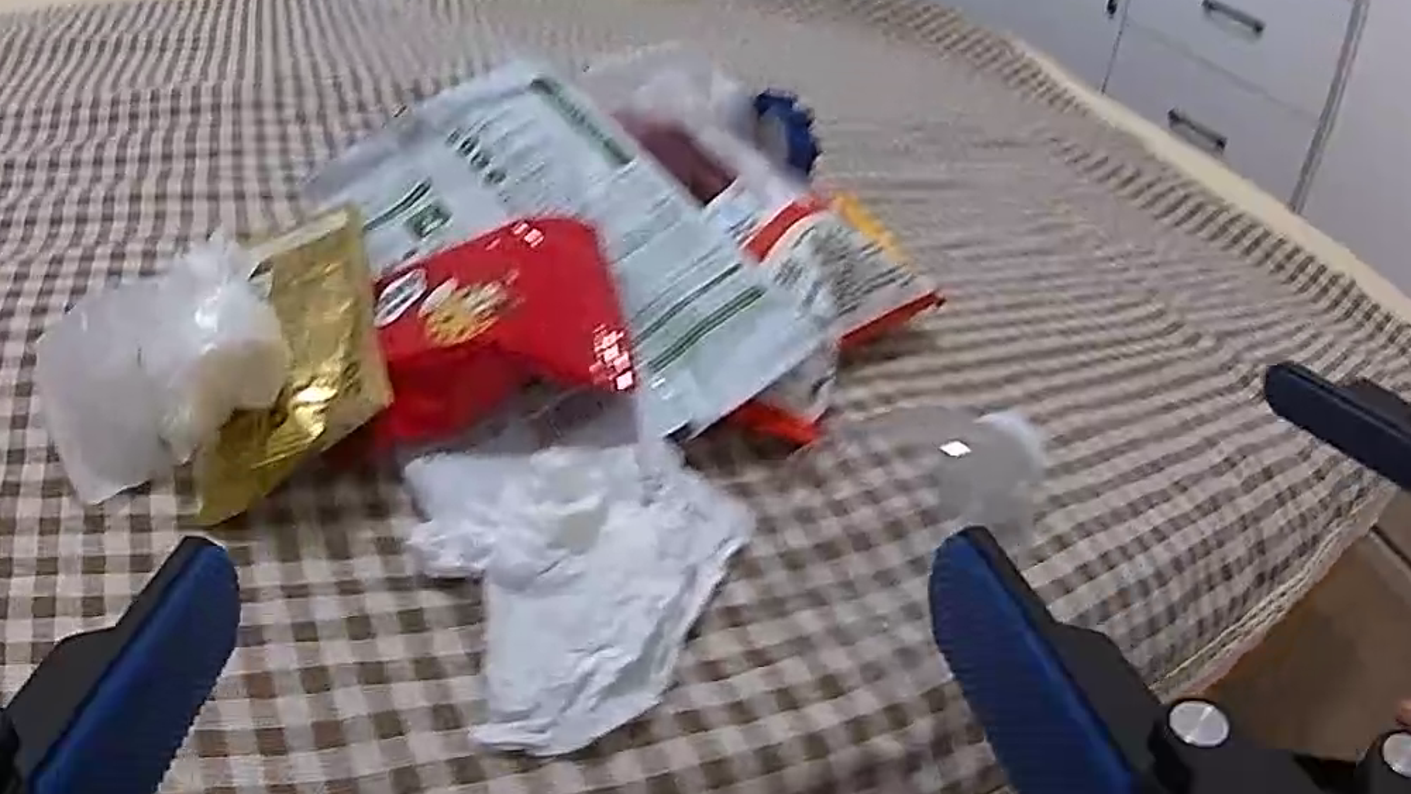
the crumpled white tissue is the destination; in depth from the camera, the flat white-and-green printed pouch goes closer
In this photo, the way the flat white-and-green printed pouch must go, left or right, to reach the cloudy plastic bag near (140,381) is left.
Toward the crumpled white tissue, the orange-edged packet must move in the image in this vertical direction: down.
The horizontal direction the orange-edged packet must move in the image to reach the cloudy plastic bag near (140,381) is left.
